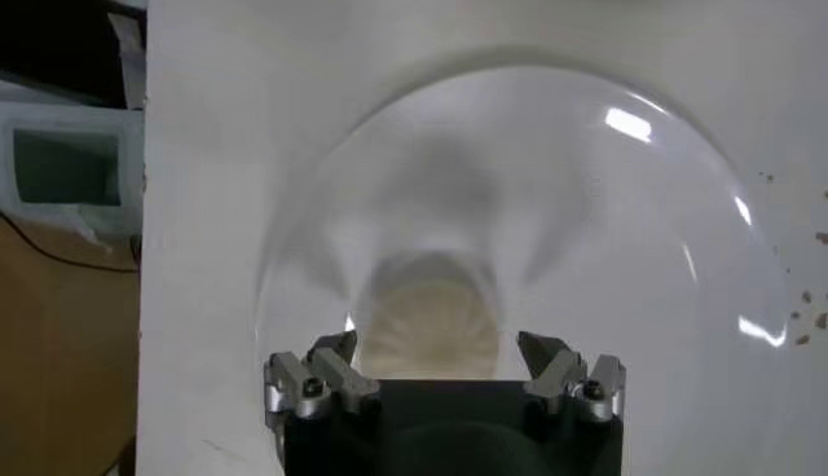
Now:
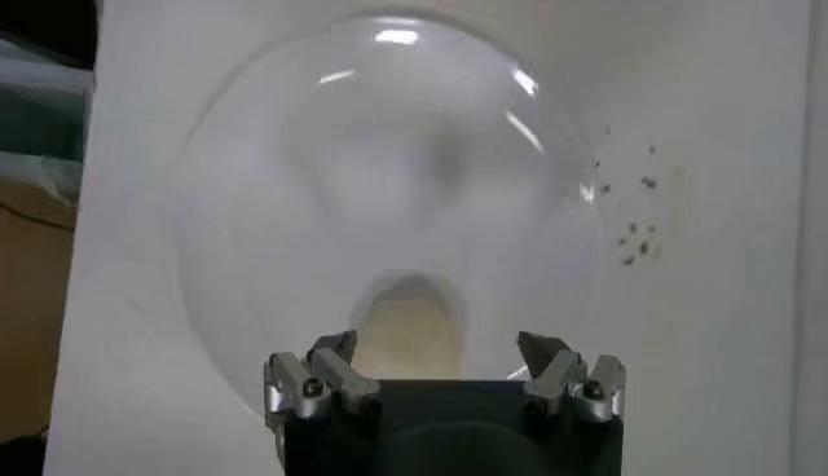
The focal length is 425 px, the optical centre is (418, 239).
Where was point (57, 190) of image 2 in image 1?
[96, 237]
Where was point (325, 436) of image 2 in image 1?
on the gripper
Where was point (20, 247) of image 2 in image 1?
[64, 292]
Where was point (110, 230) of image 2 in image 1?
[180, 359]
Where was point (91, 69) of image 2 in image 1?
[116, 107]
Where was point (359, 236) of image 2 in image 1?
[475, 338]
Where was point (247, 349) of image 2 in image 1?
out of view
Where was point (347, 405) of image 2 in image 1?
on the gripper
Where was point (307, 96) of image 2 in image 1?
[403, 175]
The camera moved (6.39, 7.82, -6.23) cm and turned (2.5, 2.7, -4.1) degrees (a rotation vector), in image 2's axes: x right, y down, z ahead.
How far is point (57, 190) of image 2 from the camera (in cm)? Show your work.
Same point in image 1: (96, 237)
Lens distortion: small
Corrected for the turn = (96, 237) rotated by (-2.5, -2.7, 4.1) degrees = (64, 231)
Shift in y = 231 - 190 = 41 px
Pixels from centre = 231 - 239 = -8 px
Depth = (focal length × move down - pixels from centre × move ahead) / shift = (425 × 7.82 - (-8) × (-6.23)) / 41 = (3323.5 - 49.84) / 41 = 3273.66 / 41 = 79.8 cm
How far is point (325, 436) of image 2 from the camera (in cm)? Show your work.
Same point in image 1: it moves with the camera, so can't triangulate
Depth ≈ 13.3 cm
